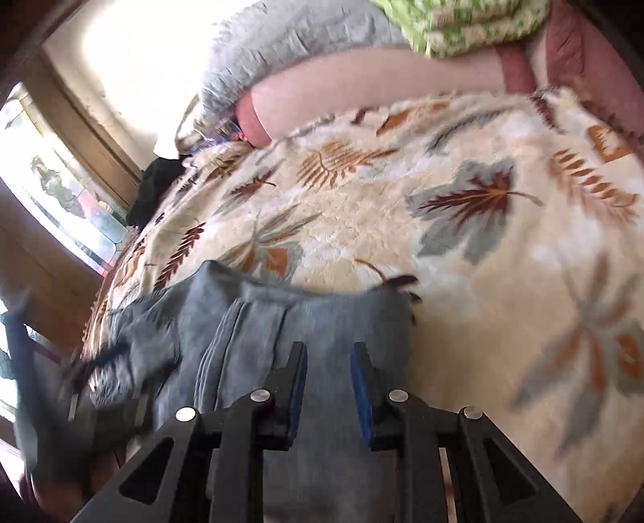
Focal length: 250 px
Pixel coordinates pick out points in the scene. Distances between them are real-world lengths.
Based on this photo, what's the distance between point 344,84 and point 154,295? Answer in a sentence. I get 57 cm.
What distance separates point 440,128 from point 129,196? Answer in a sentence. My estimate is 141 cm.
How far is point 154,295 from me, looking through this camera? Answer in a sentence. The depth is 30 cm.
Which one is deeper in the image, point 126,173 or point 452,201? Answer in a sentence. That's point 126,173.
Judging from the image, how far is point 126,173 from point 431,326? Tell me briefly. Just about 151 cm.
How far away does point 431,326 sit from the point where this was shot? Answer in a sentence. I'd say 17 cm.
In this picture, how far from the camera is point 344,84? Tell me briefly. Maybe 42 cm.
